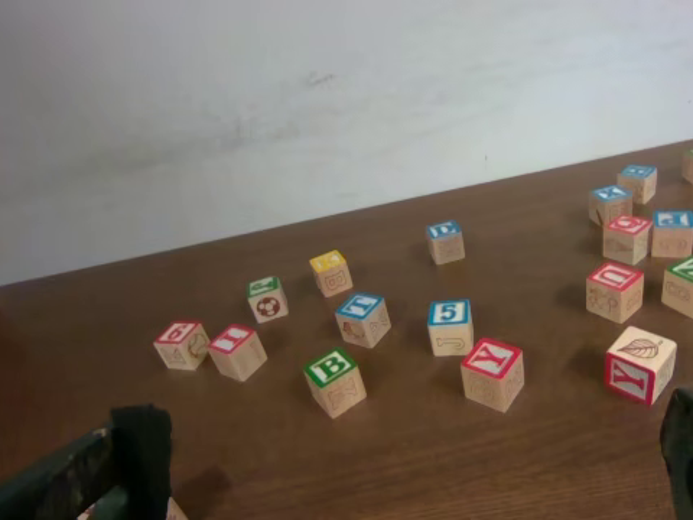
Distance from the fingertips to the leaf drawing located at (643, 347): 24 centimetres.
